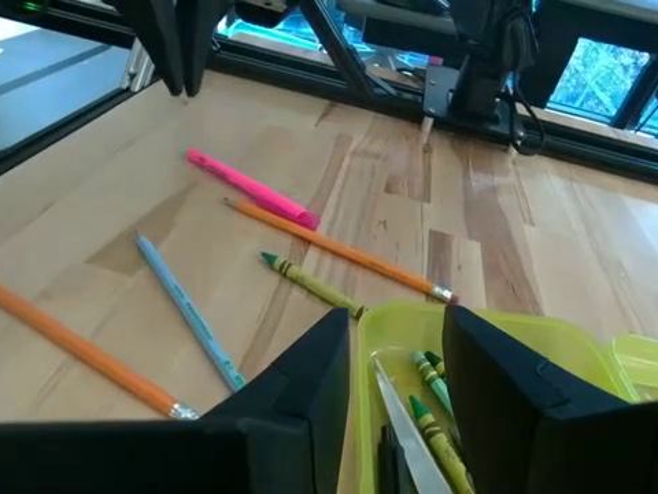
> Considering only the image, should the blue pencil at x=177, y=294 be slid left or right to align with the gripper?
right
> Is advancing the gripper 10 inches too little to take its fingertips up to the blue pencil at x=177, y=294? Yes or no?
no
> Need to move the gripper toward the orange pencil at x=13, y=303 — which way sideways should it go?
left
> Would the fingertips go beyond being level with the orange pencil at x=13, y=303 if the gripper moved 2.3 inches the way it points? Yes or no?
no
